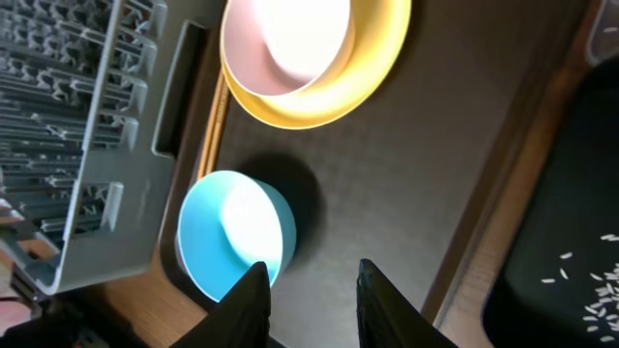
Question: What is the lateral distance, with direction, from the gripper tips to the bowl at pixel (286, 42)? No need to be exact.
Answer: Looks like 0.02 m left.

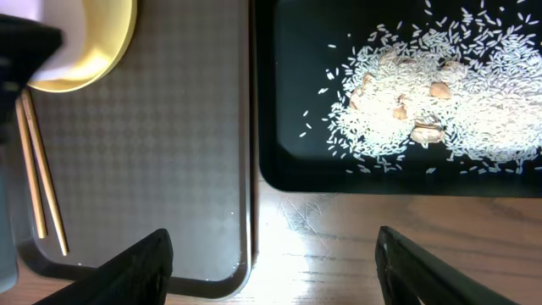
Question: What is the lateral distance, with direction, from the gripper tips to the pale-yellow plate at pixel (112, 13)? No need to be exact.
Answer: Looks like 0.16 m left.

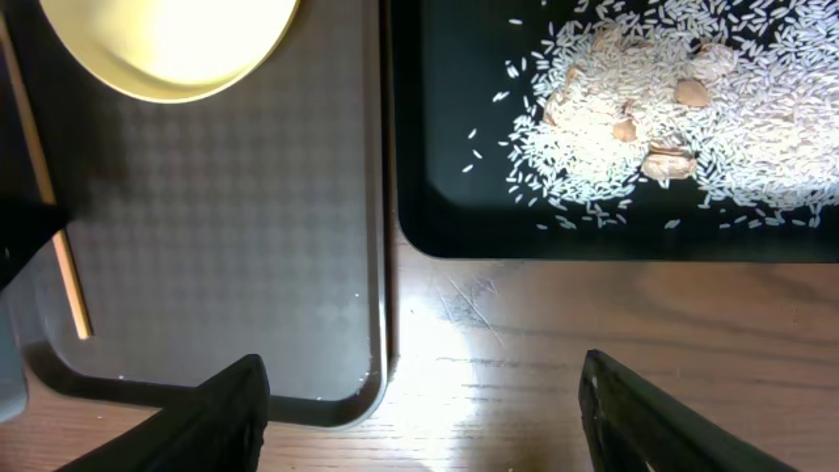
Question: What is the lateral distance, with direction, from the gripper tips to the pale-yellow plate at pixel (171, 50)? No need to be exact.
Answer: Looks like 0.16 m left.

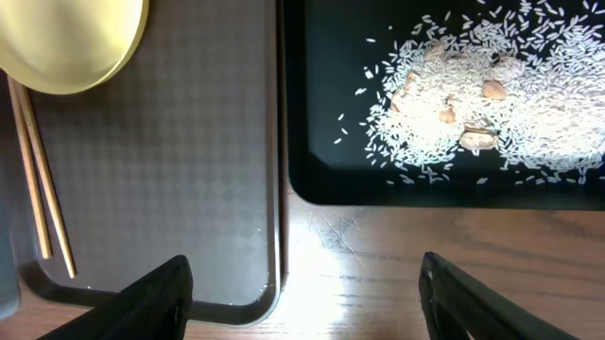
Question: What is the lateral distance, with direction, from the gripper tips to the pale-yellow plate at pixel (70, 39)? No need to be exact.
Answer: Looks like 0.22 m left.

